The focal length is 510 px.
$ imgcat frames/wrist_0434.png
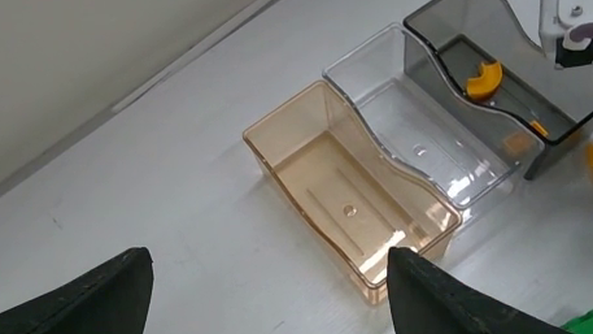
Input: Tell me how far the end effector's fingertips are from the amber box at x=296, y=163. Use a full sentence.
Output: Distance from the claw tips to the amber box at x=296, y=163 is estimated at 31.0 cm.
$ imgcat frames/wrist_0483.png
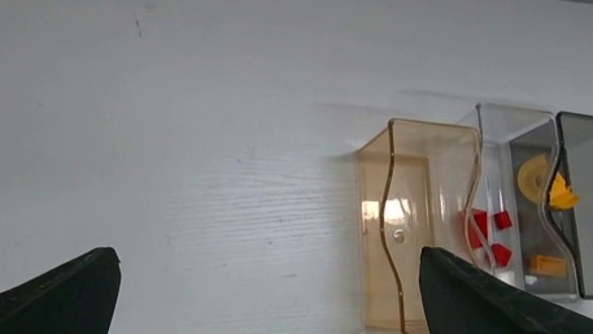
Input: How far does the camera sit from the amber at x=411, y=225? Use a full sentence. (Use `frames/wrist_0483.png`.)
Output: The picture puts the amber at x=411, y=225 at a depth of 44.0 cm.
